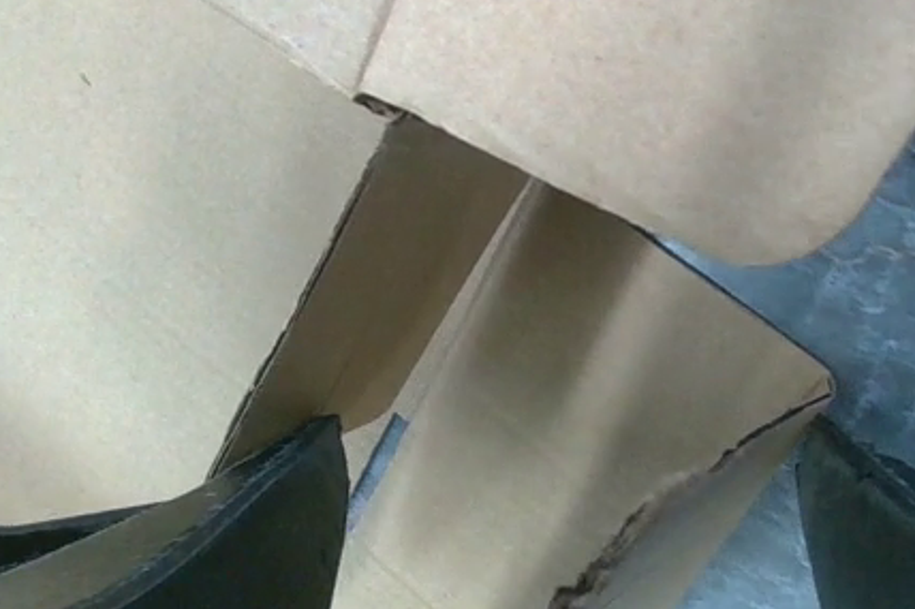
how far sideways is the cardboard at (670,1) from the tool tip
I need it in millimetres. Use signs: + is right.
10
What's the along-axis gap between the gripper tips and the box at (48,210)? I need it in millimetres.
77
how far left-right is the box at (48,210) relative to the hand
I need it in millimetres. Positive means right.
-124
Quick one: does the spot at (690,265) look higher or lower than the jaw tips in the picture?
higher
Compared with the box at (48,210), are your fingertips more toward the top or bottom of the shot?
bottom
